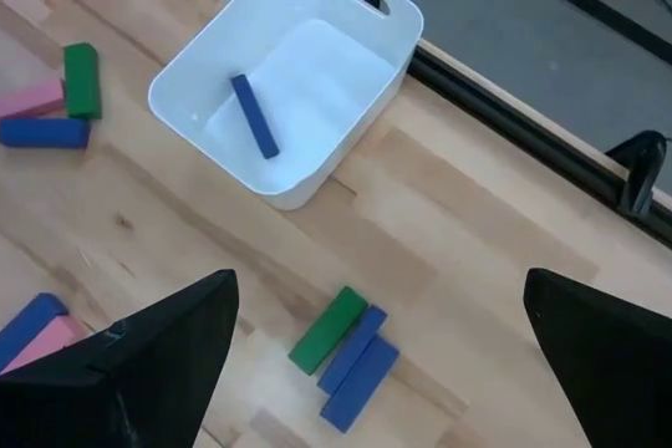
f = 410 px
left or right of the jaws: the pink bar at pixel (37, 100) Left.
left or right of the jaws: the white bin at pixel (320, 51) Left.
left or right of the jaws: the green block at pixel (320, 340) Left.
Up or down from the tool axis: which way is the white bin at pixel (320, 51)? Up.
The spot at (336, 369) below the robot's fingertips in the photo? Yes.
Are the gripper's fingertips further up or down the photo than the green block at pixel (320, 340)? Up.
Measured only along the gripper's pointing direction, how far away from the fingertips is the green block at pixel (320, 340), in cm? 17.4 centimetres.
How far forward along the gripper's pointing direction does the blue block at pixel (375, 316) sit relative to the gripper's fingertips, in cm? 17.6 centimetres.
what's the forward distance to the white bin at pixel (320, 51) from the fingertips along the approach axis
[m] 0.331 metres.
